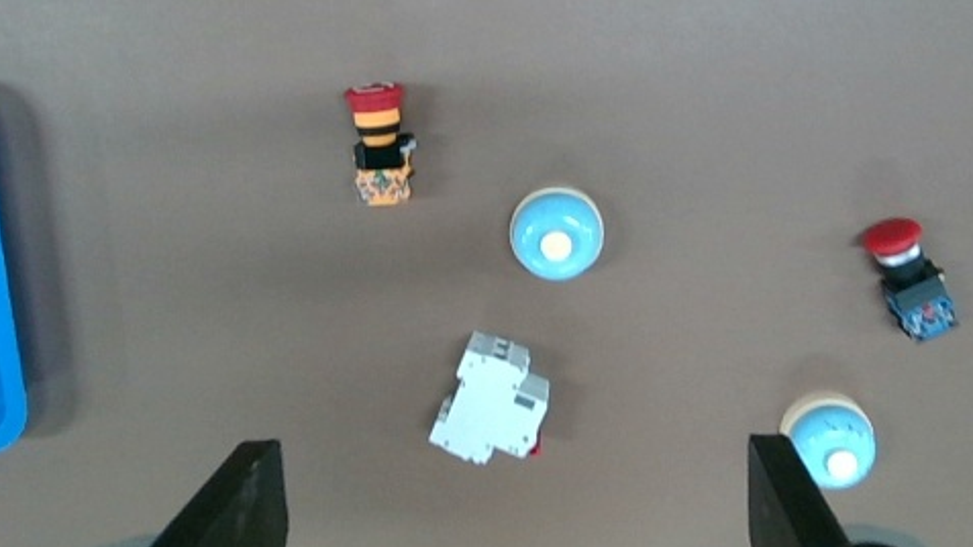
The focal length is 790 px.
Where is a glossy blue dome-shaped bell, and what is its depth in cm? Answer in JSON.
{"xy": [555, 227], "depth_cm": 51.3}
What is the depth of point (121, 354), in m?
0.573
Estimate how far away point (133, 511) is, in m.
0.597
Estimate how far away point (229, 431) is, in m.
0.583
